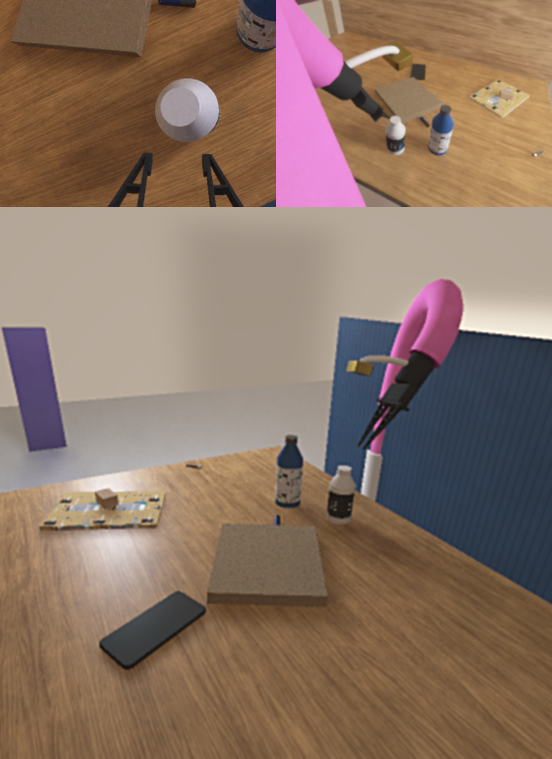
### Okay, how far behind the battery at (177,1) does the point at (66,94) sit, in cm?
5.3 cm

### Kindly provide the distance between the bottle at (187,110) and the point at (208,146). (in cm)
13.4 cm

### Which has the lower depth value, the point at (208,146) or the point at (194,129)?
The point at (194,129)

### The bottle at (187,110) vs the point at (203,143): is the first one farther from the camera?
No

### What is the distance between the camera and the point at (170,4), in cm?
33.5 cm

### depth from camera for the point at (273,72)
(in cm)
29.5 cm

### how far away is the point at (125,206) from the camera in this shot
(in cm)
34.0 cm

